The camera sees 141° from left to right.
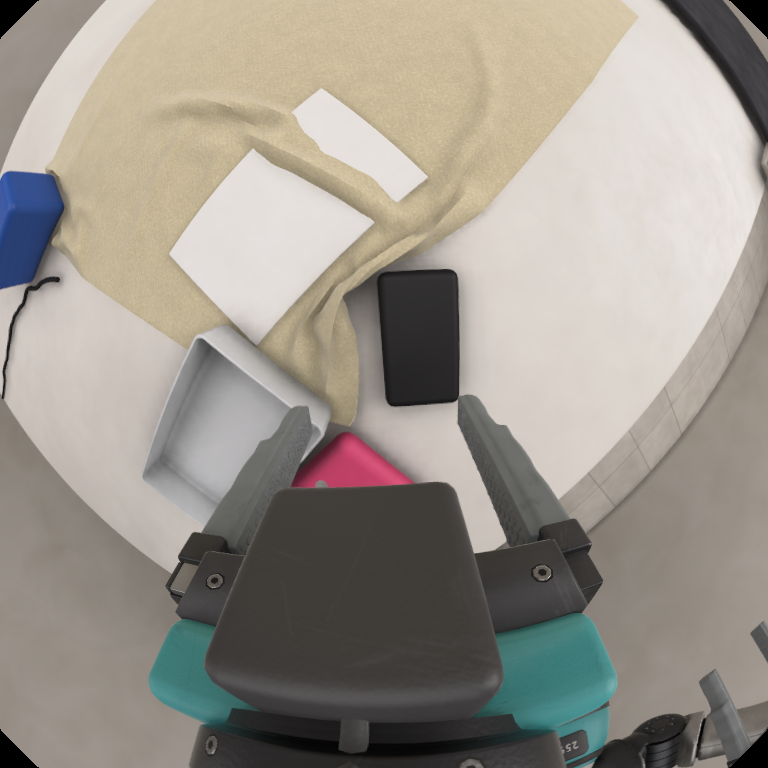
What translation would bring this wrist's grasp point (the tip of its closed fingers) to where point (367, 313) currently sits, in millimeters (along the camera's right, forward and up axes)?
(-14, 103, 79)

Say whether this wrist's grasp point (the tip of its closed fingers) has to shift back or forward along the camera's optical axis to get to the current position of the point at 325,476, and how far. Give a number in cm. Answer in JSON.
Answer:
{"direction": "forward", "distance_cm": 12.8}

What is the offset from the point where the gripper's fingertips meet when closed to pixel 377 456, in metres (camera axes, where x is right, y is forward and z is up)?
(-0.006, 0.135, -0.055)

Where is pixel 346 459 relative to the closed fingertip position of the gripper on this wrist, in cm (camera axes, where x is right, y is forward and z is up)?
(-3.5, 12.1, -5.5)

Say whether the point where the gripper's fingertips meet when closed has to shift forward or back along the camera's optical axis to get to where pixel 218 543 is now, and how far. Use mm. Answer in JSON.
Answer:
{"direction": "back", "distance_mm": 98}

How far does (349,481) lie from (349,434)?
0.048 meters

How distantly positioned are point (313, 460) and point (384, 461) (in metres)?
0.072

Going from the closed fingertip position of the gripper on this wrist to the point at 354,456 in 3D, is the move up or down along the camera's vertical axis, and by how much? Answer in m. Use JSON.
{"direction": "down", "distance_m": 0.052}

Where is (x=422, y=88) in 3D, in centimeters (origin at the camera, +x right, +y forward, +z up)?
(3.5, 19.3, 27.2)

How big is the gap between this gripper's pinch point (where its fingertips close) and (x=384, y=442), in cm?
15.5

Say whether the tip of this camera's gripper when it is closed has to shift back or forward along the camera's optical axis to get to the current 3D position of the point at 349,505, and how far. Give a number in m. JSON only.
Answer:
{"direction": "back", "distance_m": 0.123}

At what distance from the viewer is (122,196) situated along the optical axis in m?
0.215

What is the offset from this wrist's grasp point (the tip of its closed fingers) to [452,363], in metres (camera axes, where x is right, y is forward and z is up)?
(0.059, 0.095, 0.034)

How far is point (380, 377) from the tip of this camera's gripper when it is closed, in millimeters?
126

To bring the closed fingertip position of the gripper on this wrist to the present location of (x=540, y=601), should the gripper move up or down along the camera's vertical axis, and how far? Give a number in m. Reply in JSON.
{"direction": "down", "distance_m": 0.023}

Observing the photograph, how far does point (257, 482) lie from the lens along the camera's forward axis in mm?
101

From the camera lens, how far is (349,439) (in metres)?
0.291

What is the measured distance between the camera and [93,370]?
287mm

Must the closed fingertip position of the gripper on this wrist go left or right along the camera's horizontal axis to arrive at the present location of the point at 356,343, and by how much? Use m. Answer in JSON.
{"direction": "left", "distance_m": 0.025}

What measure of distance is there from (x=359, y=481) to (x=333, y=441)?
0.048 meters
